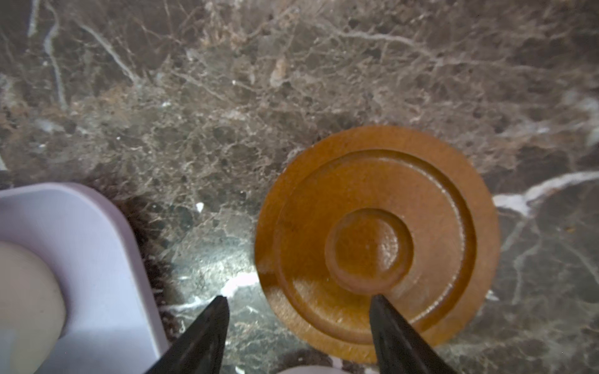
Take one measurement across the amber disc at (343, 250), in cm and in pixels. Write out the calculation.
Actual span ≈ 10.9 cm
Opposite edges: (259, 274), (495, 208)
Span in pixels = √((495 - 259)² + (274 - 208)²) = 245 px
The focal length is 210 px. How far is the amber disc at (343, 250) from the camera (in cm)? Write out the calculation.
Depth = focal length · actual span / span in pixels = 210 · 10.9 / 245 = 9.3 cm
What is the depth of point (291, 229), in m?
0.102
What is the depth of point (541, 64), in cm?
8.7
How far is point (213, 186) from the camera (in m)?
0.110
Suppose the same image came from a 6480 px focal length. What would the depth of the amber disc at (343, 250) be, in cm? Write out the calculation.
Depth = focal length · actual span / span in pixels = 6480 · 10.9 / 245 = 288.3 cm
